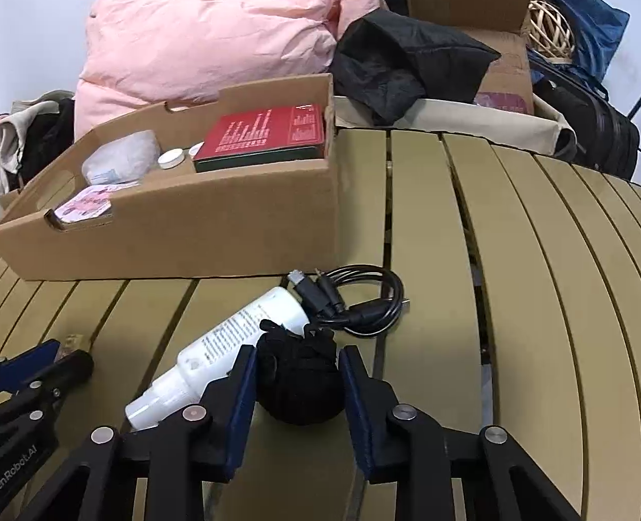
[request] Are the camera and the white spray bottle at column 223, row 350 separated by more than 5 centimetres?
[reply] Yes
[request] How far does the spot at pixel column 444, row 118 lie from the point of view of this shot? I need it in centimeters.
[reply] 32.9
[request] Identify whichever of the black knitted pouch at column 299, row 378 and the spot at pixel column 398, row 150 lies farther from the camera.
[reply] spot at pixel column 398, row 150
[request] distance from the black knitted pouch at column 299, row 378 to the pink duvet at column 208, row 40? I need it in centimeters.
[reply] 35.4
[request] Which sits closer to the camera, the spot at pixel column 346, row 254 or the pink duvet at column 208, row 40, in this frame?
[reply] spot at pixel column 346, row 254
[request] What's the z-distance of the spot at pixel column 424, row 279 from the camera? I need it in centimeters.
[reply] 17.6
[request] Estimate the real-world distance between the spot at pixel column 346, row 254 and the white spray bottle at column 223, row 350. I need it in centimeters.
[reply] 10.1
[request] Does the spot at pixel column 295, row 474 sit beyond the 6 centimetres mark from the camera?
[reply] Yes
